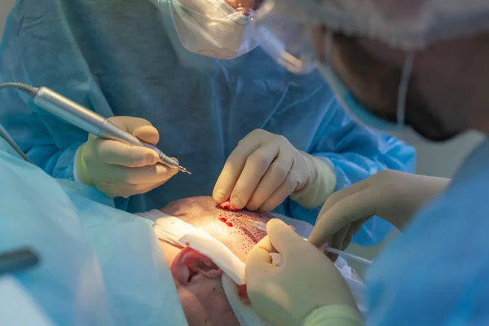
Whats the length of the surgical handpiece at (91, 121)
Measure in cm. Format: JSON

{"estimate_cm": 19.3}

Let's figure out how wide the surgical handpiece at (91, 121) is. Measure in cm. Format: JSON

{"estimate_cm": 2.0}

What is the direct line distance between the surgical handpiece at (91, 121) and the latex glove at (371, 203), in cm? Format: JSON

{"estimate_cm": 28.9}

